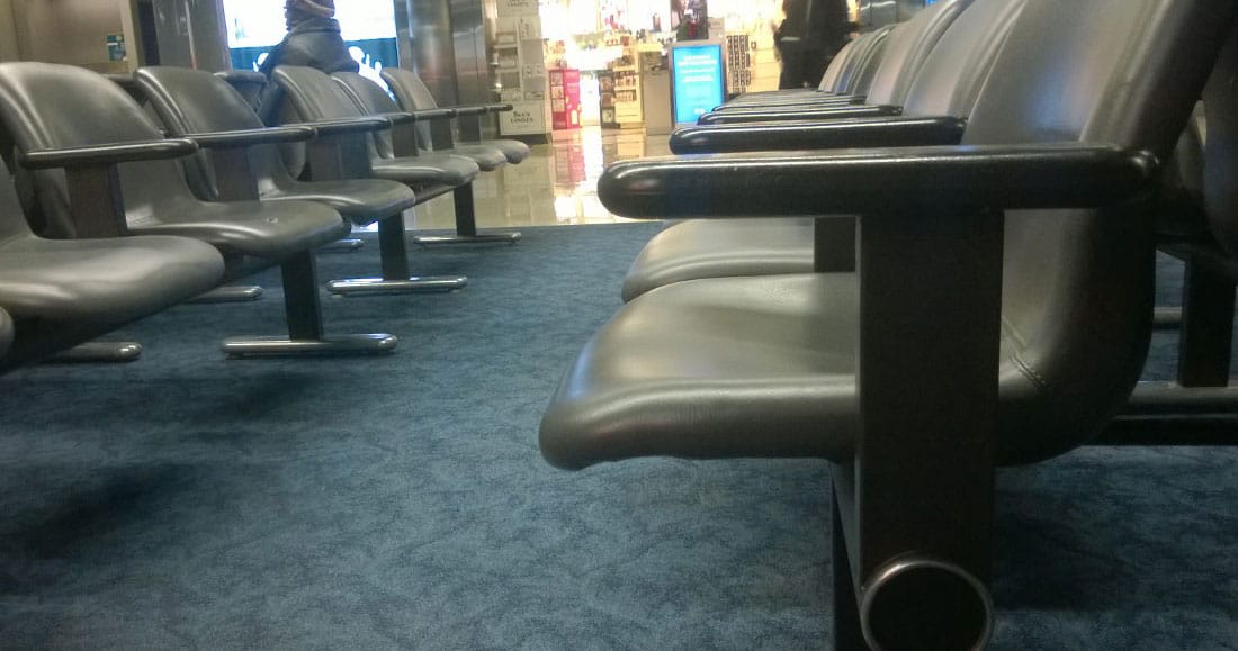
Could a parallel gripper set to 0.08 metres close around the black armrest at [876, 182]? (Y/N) Y
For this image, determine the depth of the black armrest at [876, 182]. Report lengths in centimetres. 131.4 centimetres
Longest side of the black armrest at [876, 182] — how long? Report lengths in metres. 0.472 metres
